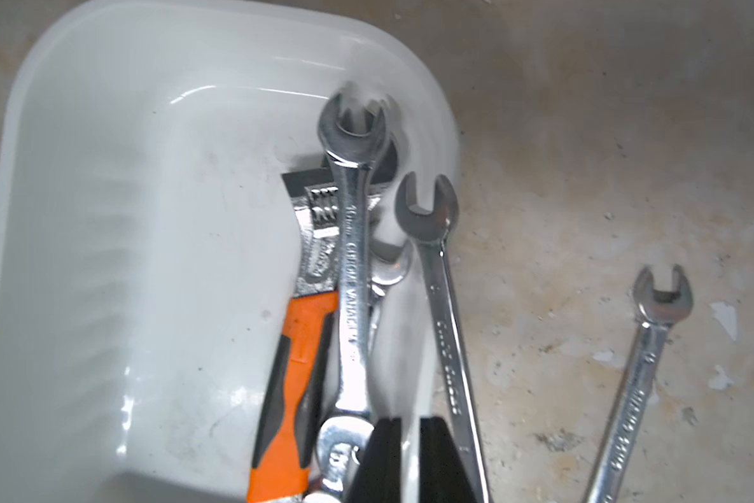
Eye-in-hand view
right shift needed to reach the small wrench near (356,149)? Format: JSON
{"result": false}
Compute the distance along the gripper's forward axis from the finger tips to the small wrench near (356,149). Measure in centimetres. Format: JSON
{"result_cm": 12.1}
